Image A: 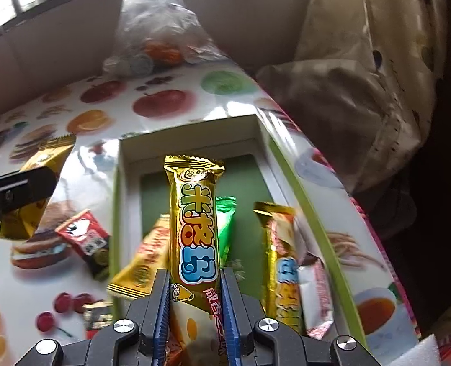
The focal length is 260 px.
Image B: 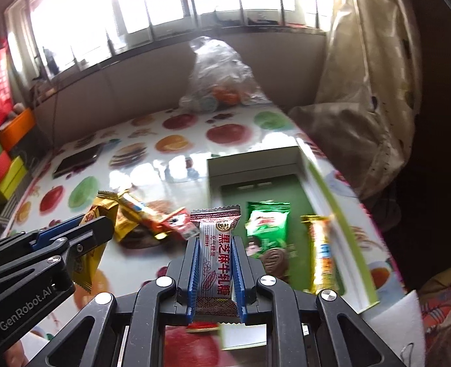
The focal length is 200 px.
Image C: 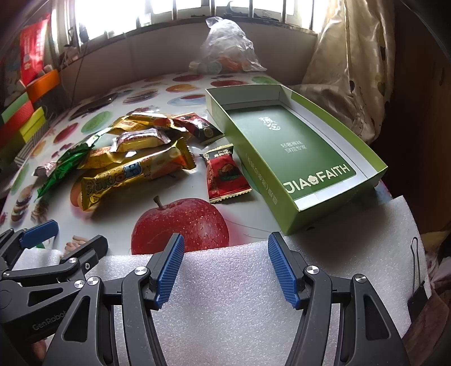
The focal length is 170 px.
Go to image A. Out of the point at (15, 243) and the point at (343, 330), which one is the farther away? The point at (15, 243) is further away.
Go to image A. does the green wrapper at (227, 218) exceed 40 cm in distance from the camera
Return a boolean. false
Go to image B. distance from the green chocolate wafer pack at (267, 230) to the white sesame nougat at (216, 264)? Roughly 12.5 cm in a straight line.
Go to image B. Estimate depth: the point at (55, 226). It's about 10.7 cm away.
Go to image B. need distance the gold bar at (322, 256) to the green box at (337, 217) Somewhere around 5.6 cm.
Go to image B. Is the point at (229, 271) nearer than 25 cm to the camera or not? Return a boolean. true
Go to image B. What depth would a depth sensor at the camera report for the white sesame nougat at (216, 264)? Roughly 10.2 cm from the viewpoint.
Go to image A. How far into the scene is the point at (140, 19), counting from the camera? 36.9 cm from the camera.
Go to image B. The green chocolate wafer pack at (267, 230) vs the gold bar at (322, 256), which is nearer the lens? the gold bar
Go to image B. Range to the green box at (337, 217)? It's 20.4 cm away.
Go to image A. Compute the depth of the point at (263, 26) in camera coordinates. Somewhere near 56.3 cm.
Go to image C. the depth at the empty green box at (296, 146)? Roughly 19.8 cm from the viewpoint.
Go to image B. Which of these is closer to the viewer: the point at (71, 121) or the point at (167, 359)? The nearer one is the point at (167, 359).
